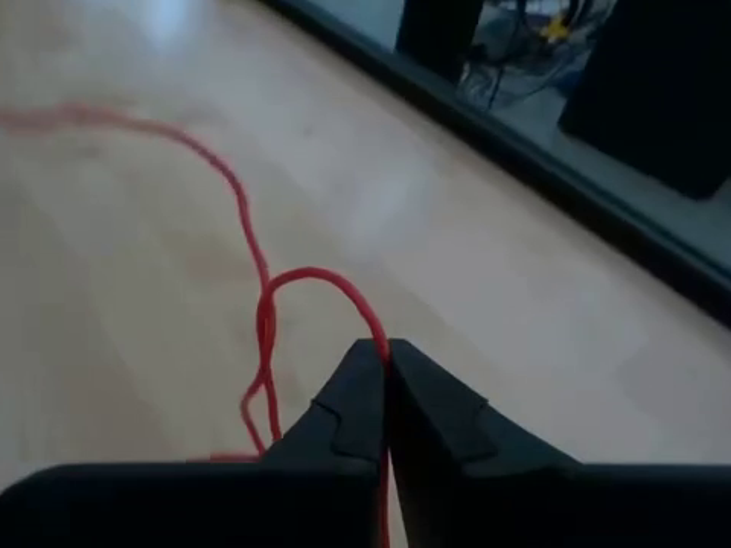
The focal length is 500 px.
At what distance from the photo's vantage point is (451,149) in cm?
34.1

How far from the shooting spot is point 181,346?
20.4 centimetres

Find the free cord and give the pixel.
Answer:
(244, 213)

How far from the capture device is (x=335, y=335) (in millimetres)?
222

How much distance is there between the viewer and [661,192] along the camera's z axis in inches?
71.82

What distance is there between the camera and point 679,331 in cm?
26.1

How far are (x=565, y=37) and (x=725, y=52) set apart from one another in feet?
2.546

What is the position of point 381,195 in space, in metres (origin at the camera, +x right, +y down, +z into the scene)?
(0.009, -0.046, 0.295)

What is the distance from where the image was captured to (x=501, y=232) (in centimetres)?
29.0

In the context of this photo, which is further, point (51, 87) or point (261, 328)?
point (51, 87)

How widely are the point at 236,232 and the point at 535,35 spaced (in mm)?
2407

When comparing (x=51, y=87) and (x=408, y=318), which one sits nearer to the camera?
(x=408, y=318)

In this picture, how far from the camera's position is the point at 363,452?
2.36 inches

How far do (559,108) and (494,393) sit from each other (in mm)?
2153

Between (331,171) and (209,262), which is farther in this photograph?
(331,171)

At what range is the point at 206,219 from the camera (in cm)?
25.7

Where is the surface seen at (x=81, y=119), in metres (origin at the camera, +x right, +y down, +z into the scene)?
(-0.178, -0.097, 0.297)

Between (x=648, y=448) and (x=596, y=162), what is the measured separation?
1.905m
